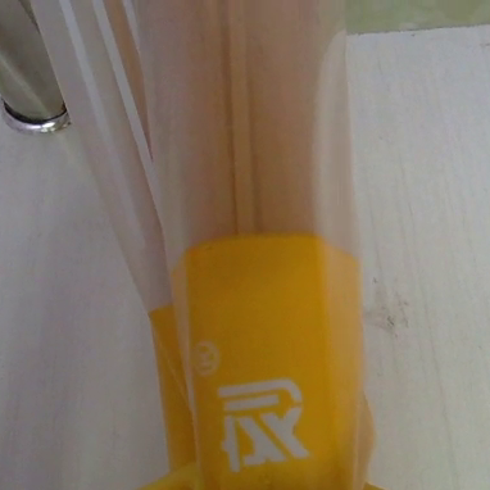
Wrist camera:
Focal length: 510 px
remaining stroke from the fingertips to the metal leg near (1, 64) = 10.2 centimeters
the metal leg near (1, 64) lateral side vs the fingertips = left
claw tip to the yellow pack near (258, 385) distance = 4.7 centimeters
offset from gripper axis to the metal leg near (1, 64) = 8.7 centimeters to the left, 6.3 centimeters up
